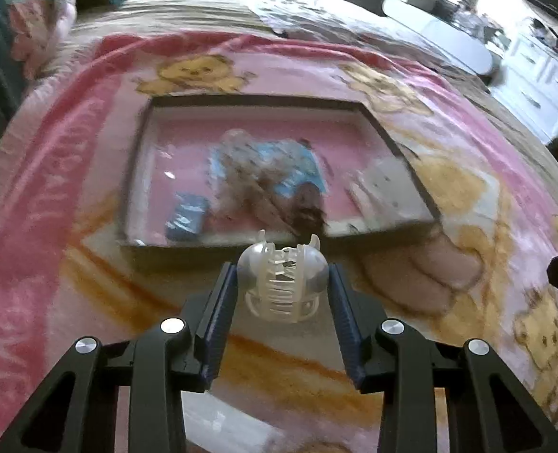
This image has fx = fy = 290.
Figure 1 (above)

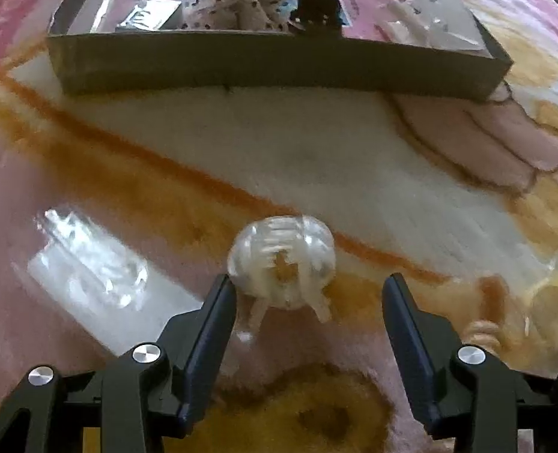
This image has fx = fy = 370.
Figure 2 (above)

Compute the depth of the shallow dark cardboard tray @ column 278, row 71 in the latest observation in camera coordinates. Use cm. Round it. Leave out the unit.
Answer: 19
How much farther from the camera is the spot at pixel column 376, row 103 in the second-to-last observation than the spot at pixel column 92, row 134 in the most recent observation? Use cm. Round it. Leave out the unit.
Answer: 31
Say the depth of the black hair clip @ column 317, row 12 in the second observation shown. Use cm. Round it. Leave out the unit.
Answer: 17
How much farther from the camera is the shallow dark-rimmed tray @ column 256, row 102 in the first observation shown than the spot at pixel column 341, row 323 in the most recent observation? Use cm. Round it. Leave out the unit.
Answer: 23
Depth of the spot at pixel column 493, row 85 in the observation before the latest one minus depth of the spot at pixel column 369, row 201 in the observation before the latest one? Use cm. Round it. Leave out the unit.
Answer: 96
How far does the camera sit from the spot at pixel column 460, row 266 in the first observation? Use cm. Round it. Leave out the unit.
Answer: 29
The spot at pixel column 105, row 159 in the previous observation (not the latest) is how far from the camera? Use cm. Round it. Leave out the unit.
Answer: 29
